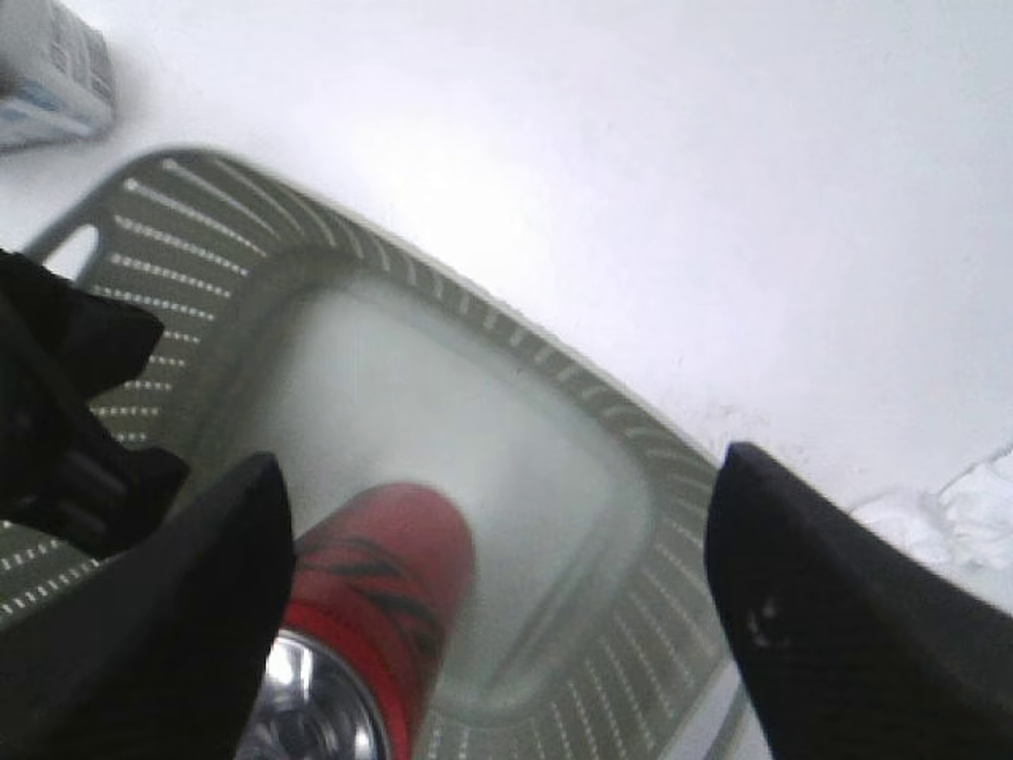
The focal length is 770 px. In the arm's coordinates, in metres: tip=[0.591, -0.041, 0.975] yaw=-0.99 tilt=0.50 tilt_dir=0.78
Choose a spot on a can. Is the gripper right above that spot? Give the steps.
Can: pixel (57, 98)
Going straight down, the gripper lands at: (543, 442)
Error right in the picture ≈ -0.173 m
Error up in the picture ≈ 0.128 m
Picture right, in the arm's axes = (cos(yaw), sin(yaw)) = (cos(-0.99), sin(-0.99)) = (0.549, -0.836)
Picture up, in the arm's axes = (-sin(yaw), cos(yaw)) = (0.836, 0.549)
Move = error right × picture right + error up × picture up = -0.173 × (0.549, -0.836) + 0.128 × (0.836, 0.549) = (0.012, 0.215) m
New position = tip + move = (0.591, -0.041) + (0.012, 0.215) = (0.603, 0.174) m
Length of the move = √(0.012² + 0.215²) = 0.215 m
Lined up (within 0.02 m)? 0.215 ≥ 0.02, so no
